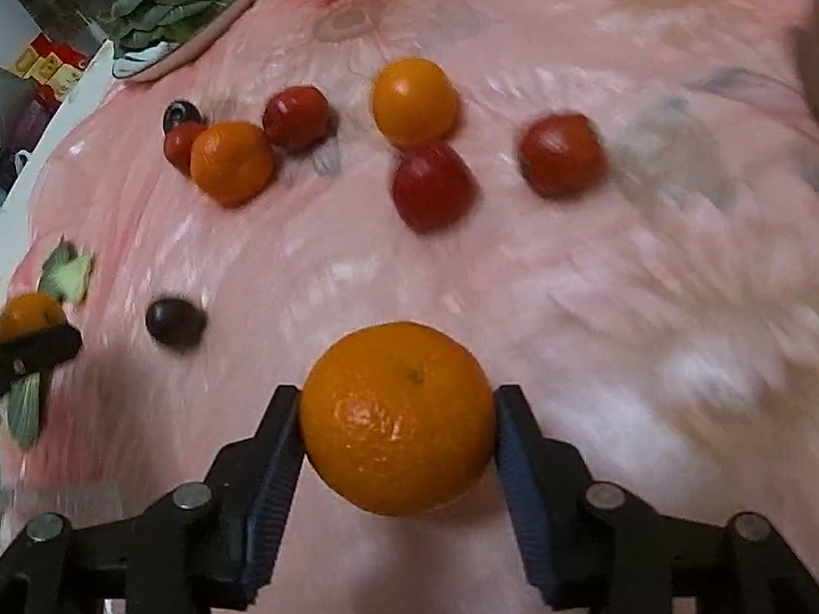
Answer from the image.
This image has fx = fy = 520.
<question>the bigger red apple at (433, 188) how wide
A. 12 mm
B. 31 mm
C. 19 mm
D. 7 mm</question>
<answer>B. 31 mm</answer>
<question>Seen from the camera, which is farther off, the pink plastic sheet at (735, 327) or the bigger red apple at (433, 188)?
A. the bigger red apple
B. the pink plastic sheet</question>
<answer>A. the bigger red apple</answer>
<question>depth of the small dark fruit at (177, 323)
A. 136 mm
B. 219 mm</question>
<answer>B. 219 mm</answer>
